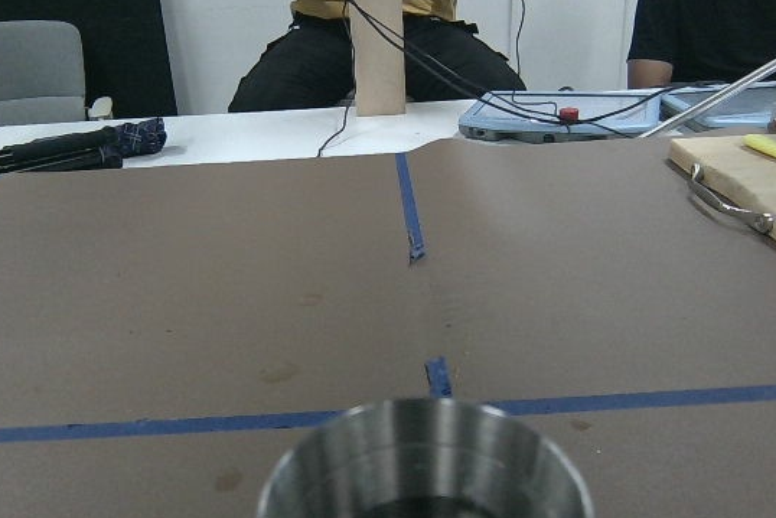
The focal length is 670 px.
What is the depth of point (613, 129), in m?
0.967
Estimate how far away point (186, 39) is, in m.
2.420
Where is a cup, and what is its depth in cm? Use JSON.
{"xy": [423, 492], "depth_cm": 23.3}
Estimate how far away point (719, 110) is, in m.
1.025
